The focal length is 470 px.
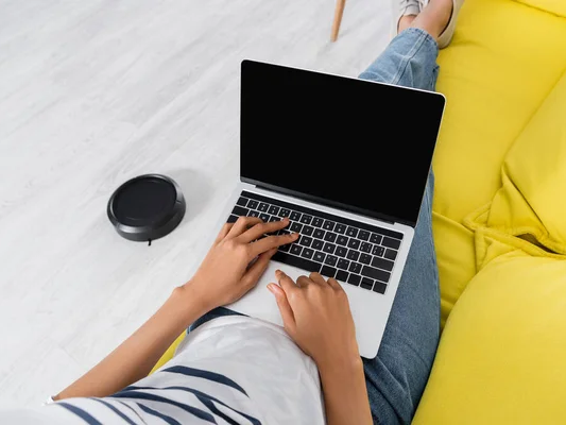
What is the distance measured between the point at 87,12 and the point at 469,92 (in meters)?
1.67

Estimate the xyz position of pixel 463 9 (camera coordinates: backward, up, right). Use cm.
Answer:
(-123, 54, 48)

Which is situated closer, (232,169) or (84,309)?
(84,309)

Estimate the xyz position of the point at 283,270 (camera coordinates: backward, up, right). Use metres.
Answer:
(-0.81, -0.10, 0.00)

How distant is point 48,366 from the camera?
116 centimetres

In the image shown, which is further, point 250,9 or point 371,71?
point 250,9

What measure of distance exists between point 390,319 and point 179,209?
76cm

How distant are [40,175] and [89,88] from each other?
41 centimetres

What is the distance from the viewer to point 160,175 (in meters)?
1.38

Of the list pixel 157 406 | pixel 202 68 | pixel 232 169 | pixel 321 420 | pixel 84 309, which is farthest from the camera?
pixel 202 68

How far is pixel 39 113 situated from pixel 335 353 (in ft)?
4.81

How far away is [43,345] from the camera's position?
1.19 meters

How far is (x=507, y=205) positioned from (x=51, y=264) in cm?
117

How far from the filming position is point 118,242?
135 centimetres

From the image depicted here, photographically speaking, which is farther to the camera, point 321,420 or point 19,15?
point 19,15

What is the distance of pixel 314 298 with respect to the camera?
0.70m

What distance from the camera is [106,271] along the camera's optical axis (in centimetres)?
131

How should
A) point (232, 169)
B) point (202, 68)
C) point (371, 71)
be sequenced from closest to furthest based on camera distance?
1. point (371, 71)
2. point (232, 169)
3. point (202, 68)

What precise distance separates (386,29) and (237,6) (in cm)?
63

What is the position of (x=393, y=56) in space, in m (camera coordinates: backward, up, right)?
(-1.04, 0.35, 0.25)

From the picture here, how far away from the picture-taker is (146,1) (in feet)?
6.71

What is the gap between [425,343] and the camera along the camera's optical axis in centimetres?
78

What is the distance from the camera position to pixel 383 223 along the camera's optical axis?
84 centimetres
